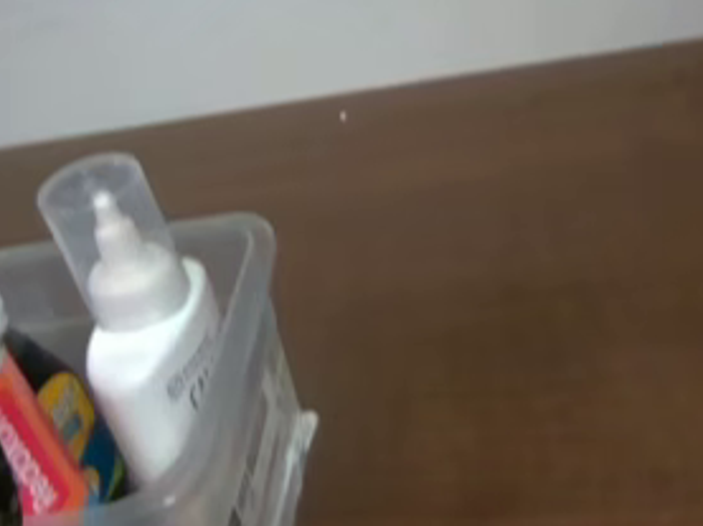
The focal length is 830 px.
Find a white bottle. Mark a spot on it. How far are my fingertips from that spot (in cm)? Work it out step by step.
Where the fingertips would meet: at (409, 480), depth ≈ 9.5 cm
White bottle: at (156, 336), depth ≈ 24.1 cm
Forward = object depth − fingertip depth = 24.1 − 9.5 = 14.6 cm
Right of the fingertips ≈ -7.5 cm
Down from the fingertips ≈ 1.2 cm
Total distance = √(forward² + right² + down²) = √(14.6² + (-7.5)² + 1.2²) = 16.5 cm
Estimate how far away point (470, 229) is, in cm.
44.6
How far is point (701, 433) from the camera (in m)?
0.30
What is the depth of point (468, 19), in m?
0.61
